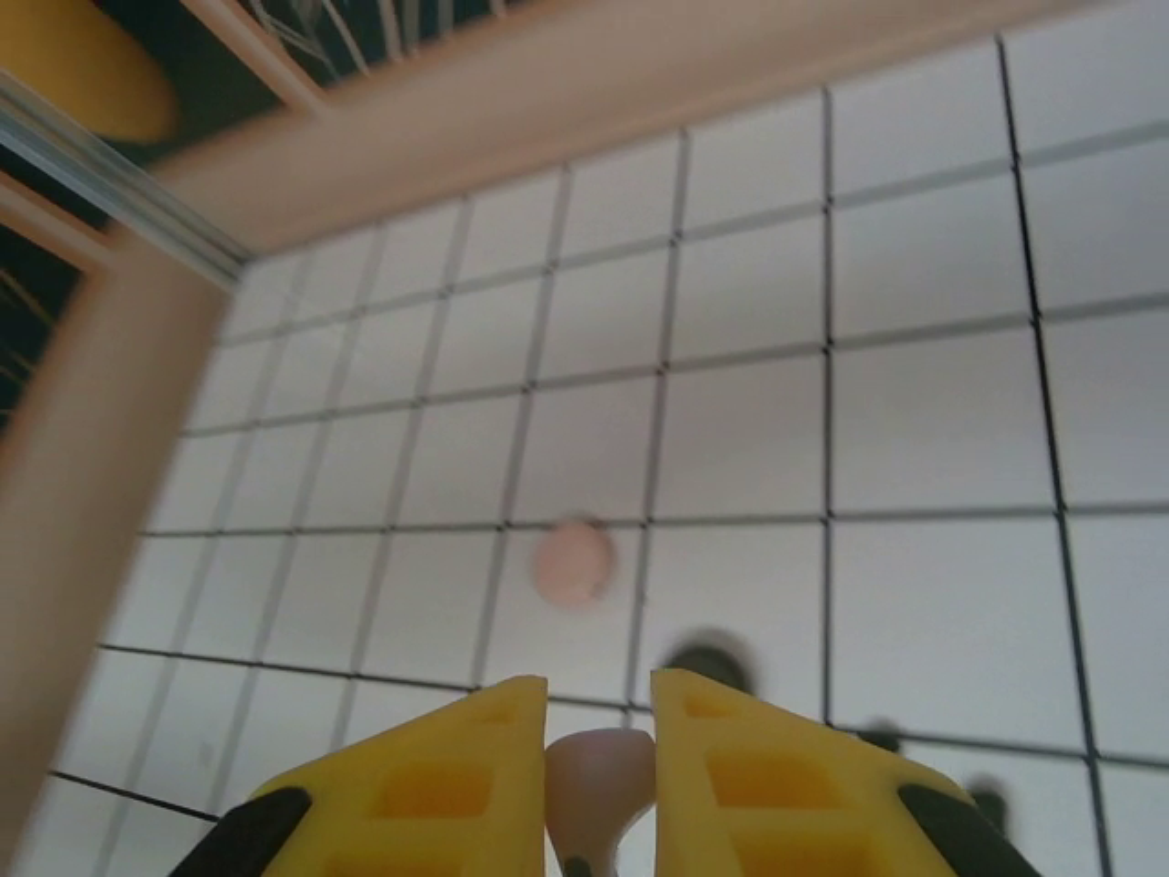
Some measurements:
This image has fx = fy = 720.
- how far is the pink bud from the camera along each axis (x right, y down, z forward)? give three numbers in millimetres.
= (2, 44, 93)
